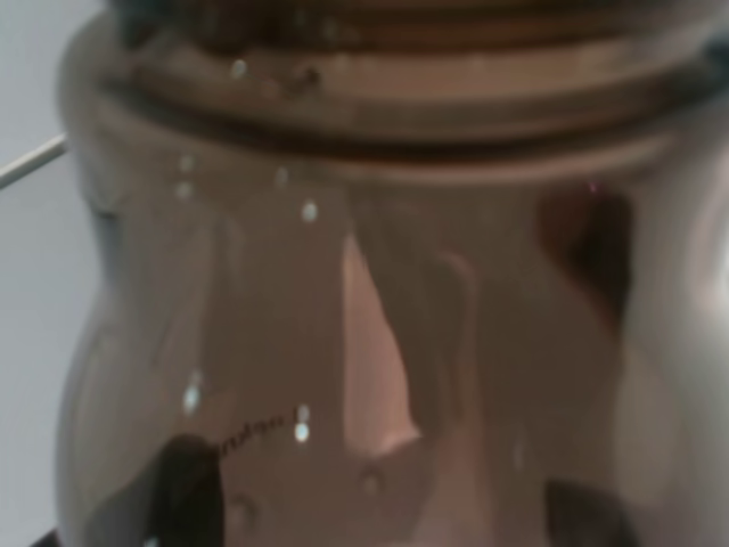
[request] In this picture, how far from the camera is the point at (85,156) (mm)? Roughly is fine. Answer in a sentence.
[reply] Seen from the camera, the point at (85,156) lies at a depth of 320 mm.
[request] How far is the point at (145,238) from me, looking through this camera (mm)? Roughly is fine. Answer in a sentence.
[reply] From the viewpoint of this photo, the point at (145,238) is 298 mm away.
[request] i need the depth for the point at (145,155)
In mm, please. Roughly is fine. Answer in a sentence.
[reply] Seen from the camera, the point at (145,155) lies at a depth of 312 mm.
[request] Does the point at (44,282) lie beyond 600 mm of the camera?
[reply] No
